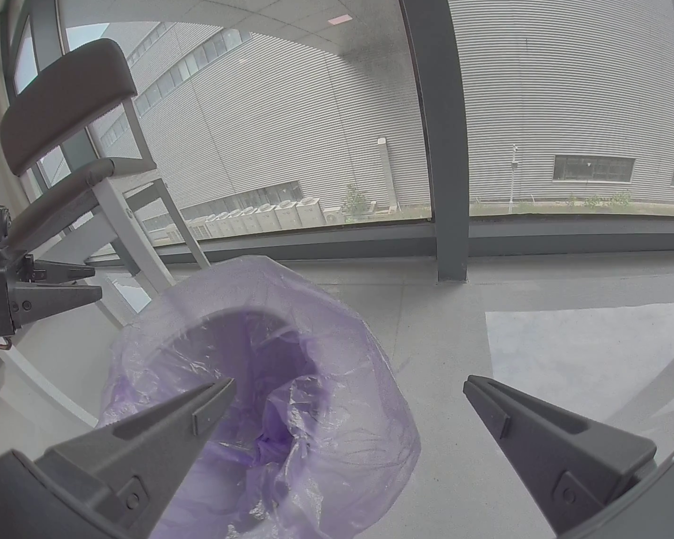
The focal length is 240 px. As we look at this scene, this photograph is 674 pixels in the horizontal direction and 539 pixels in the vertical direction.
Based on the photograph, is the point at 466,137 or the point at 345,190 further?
the point at 345,190

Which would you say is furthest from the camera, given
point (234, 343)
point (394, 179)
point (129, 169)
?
point (394, 179)

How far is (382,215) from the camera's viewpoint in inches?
24.76

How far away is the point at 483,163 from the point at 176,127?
89.6 cm

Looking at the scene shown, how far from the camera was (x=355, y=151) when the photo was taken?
1.779ft

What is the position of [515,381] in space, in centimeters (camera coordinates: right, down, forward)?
(27.2, 17.6, 30.5)

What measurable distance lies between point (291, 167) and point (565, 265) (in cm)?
71.8

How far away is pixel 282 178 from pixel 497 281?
0.601 m

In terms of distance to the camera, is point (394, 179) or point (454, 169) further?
point (394, 179)

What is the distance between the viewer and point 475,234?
517 mm

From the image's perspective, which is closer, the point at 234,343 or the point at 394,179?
the point at 234,343

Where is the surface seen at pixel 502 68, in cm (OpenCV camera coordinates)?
(31.9, -38.8, 32.6)

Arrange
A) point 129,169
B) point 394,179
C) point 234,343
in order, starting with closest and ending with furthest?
point 234,343
point 129,169
point 394,179

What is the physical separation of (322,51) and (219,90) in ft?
1.024

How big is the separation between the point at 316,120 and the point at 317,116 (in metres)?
0.012

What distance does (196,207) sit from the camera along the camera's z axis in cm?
83.8

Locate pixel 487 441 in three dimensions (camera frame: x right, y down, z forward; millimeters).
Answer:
(203, 238, 260)

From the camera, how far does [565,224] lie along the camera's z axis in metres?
0.439

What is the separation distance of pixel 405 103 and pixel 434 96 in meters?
0.178

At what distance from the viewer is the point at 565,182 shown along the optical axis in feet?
1.318

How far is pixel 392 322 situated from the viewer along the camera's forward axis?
18.40 inches

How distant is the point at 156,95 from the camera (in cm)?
57.6

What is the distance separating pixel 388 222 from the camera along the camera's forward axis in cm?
63.4
